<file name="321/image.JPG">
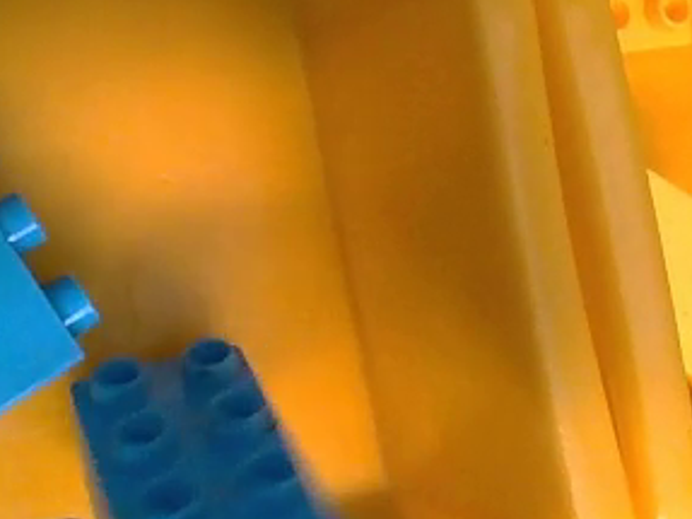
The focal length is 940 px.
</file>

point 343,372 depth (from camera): 19 centimetres
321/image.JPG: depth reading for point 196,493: 13 centimetres
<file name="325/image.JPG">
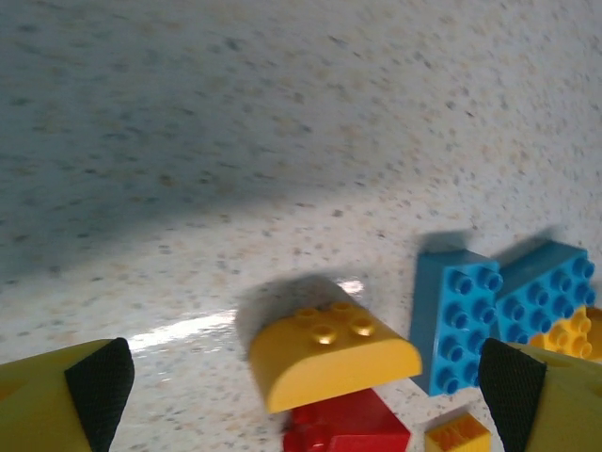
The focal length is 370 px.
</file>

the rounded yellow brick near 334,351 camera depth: 13 centimetres
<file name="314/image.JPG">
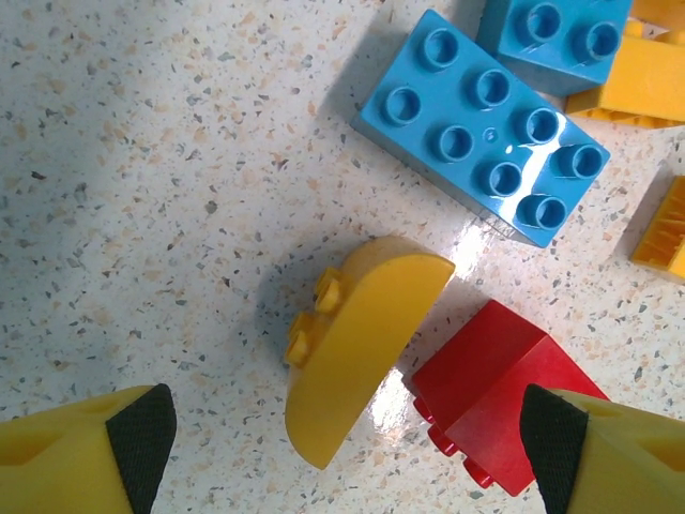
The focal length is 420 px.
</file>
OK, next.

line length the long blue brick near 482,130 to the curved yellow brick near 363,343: 6 centimetres
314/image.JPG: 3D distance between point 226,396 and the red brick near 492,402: 8 centimetres
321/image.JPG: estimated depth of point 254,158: 19 centimetres
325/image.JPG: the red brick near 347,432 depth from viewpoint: 14 centimetres
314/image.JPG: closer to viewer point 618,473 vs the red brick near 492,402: Point 618,473
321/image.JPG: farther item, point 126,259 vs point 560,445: Point 126,259
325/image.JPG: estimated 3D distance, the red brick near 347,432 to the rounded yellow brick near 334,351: 4 centimetres
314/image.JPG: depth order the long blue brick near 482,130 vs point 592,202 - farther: Point 592,202
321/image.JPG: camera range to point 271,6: 19 centimetres
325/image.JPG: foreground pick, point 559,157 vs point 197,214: Point 197,214
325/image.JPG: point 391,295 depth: 17 centimetres
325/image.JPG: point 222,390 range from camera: 15 centimetres
